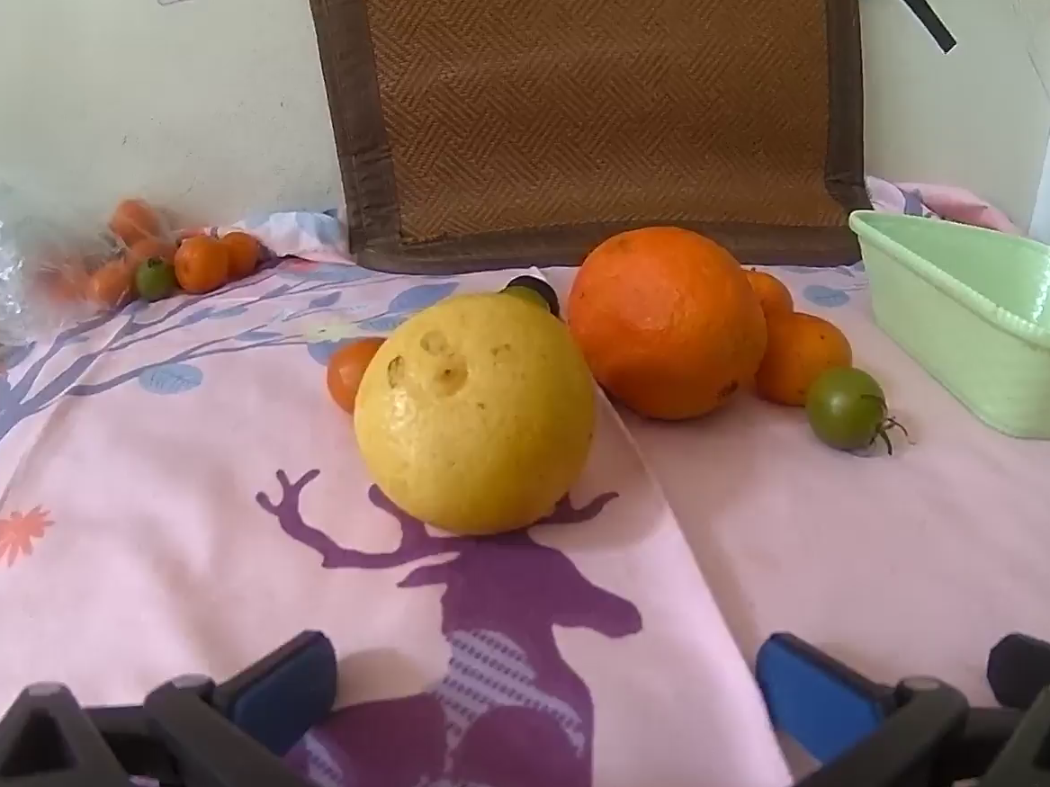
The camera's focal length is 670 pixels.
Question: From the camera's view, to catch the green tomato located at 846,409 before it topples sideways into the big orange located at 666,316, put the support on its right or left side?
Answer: Left.

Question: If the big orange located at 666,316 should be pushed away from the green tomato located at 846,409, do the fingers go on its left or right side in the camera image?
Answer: Right.

